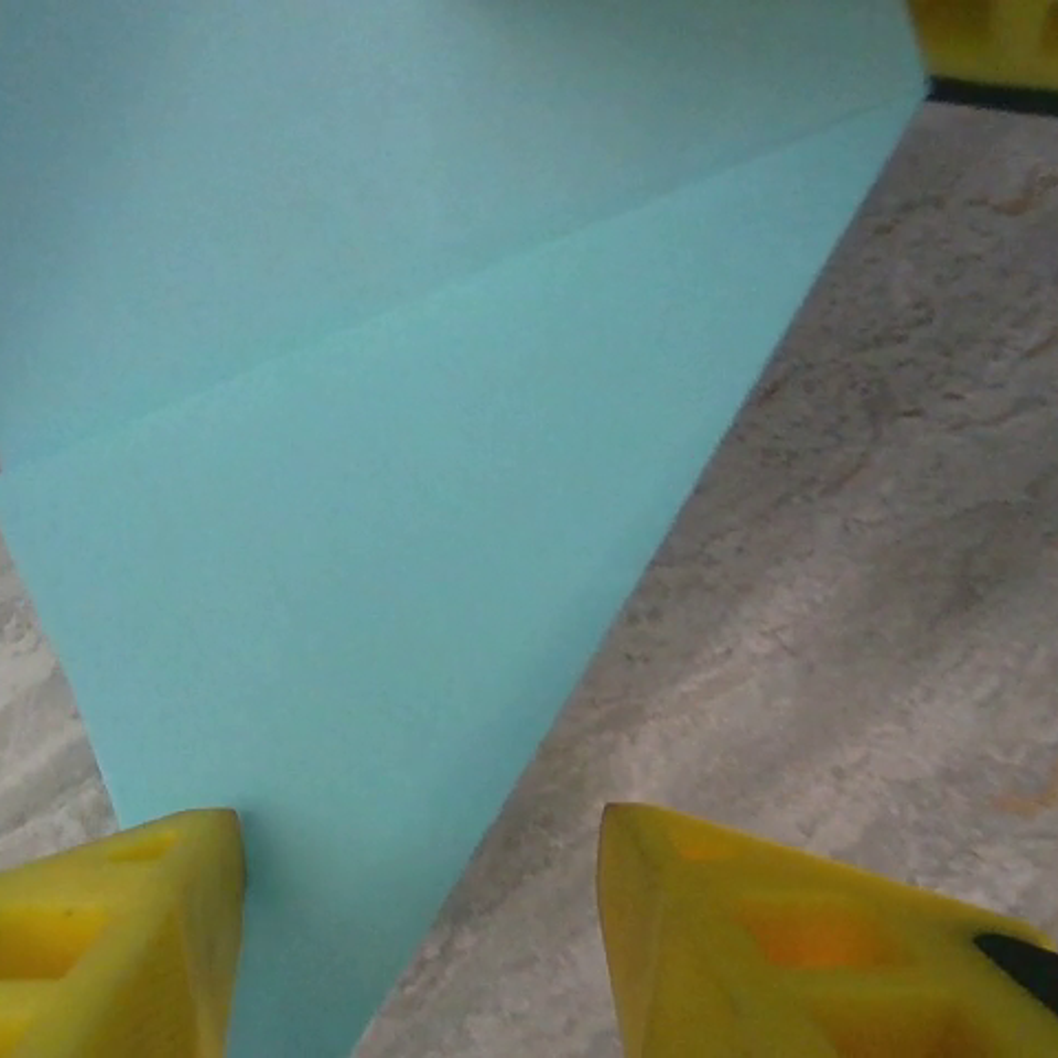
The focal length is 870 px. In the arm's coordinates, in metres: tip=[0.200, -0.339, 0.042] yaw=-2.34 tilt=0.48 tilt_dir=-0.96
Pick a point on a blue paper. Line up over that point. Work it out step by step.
Blue paper: pixel (109, 236)
Going straight down, the gripper lands at: (399, 790)
Error right in the image ≈ -0.038 m
Error up in the image ≈ 0.073 m
Image right, in the arm's axes = (cos(yaw), sin(yaw)) = (cos(-2.34), sin(-2.34)) = (-0.696, -0.718)
Image up, in the arm's axes = (-sin(yaw), cos(yaw)) = (0.718, -0.696)
Move = error right * image right + error up * image up = -0.038 * (-0.696, -0.718) + 0.073 * (0.718, -0.696) = (0.079, -0.024) m
Target = tip + move = (0.200, -0.339) + (0.079, -0.024) = (0.279, -0.363) m
Length of the move = sqrt(0.079^2 + (-0.024)^2) = 0.083 m
Lined up before moving (within 0.02 m)? 0.083 >= 0.02, so no
